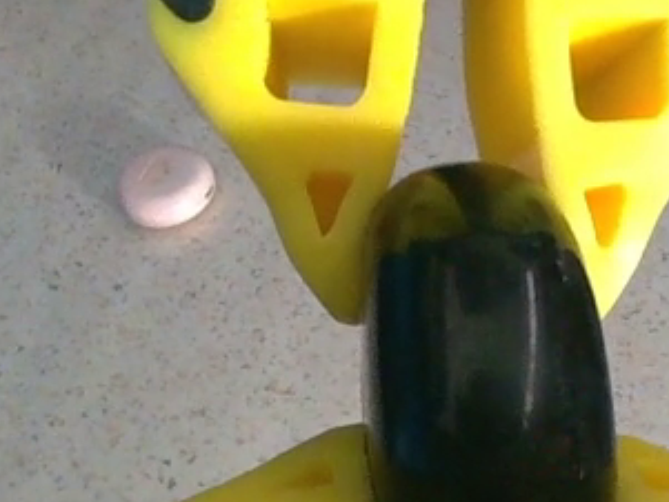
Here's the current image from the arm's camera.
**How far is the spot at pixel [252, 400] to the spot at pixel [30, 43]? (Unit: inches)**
Around 13in, point to point.

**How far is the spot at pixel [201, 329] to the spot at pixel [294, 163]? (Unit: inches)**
Around 13in, point to point.

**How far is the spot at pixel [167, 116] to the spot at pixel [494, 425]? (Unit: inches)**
Around 19in, point to point.

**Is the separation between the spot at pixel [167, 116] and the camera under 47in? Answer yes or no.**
Yes.

